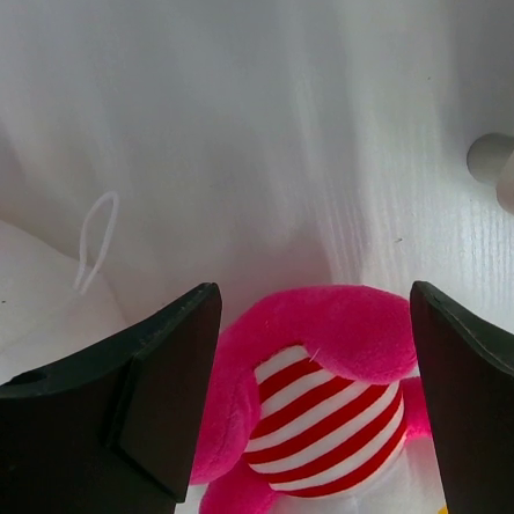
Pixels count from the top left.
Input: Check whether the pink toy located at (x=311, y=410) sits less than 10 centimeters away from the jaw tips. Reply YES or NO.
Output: YES
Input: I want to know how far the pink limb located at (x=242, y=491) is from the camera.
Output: 19.7 centimeters
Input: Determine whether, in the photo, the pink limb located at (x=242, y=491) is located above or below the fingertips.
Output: below
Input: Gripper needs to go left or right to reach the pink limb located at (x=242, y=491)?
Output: left
